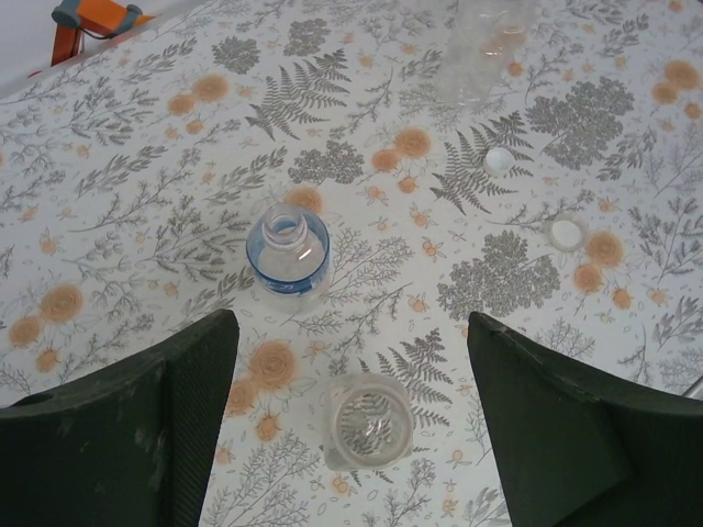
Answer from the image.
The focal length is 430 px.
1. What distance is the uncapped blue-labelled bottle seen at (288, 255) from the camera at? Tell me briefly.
About 30.6cm.
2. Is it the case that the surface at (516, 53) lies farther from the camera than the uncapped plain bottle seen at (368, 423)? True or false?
true
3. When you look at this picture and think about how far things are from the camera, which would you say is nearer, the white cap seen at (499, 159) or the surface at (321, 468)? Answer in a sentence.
It looks like the surface at (321, 468) is nearer.
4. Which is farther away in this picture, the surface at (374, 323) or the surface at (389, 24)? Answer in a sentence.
It's the surface at (389, 24).
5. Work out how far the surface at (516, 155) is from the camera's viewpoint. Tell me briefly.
Depth: 49.5cm.
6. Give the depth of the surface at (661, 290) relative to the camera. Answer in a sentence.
It's roughly 44.3cm from the lens.
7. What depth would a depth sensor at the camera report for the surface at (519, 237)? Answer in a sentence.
It's 45.9cm away.
